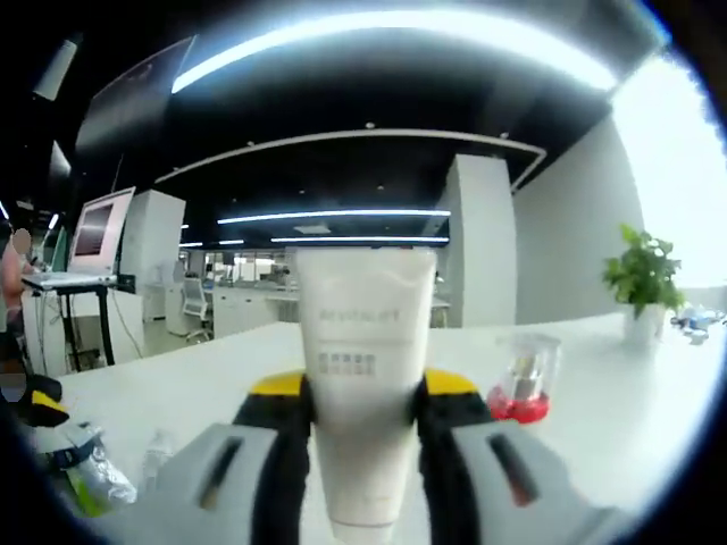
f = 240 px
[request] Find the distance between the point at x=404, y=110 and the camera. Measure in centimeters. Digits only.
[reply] 203.8
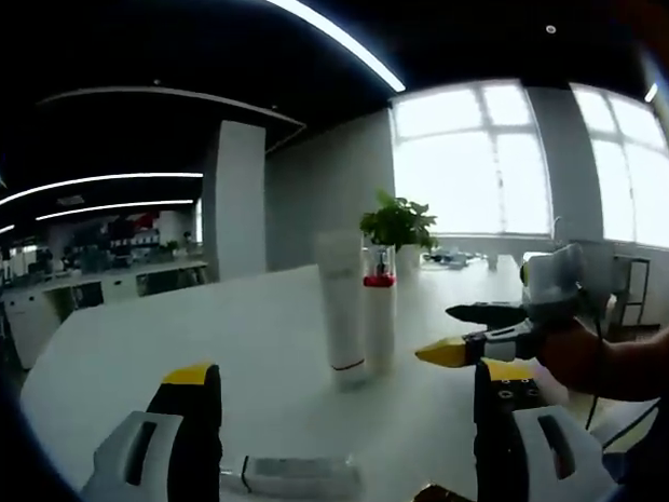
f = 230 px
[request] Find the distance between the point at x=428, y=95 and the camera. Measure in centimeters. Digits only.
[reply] 207.5
